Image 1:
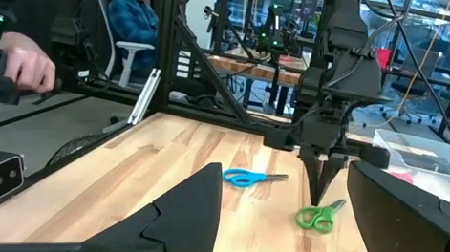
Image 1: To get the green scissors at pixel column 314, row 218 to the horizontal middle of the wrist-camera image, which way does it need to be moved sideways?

left

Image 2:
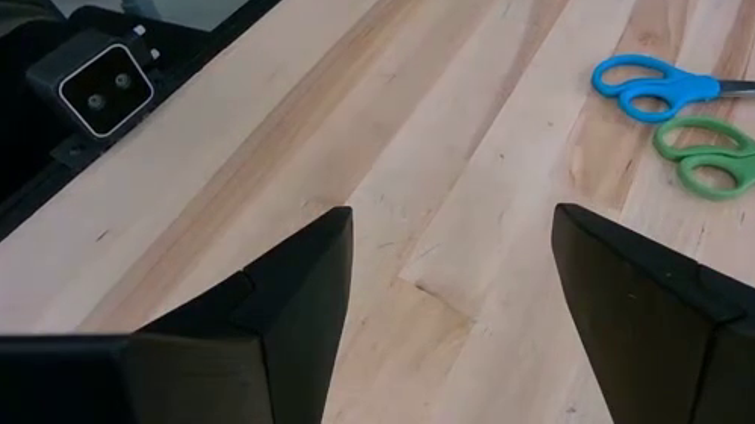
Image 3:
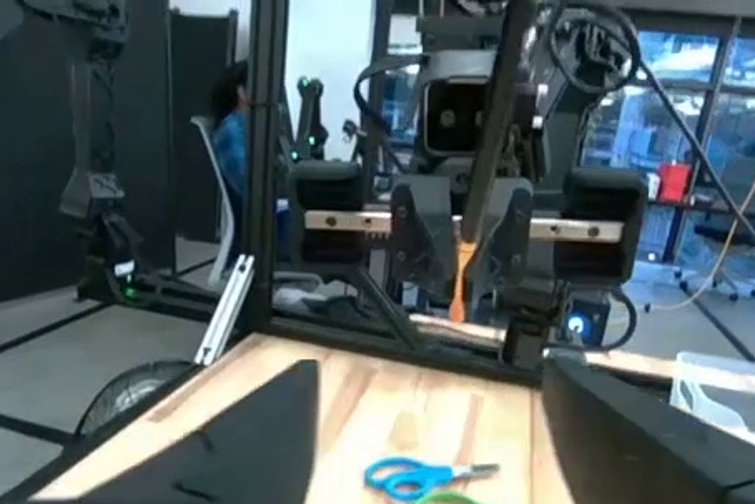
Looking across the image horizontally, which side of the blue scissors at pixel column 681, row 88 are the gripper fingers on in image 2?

left

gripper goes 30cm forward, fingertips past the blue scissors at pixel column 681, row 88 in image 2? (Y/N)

Y

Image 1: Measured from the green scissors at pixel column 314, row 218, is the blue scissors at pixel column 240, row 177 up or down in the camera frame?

up

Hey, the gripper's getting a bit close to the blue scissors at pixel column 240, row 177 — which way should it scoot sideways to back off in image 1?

right

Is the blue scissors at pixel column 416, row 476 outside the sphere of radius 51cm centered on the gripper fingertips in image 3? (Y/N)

N

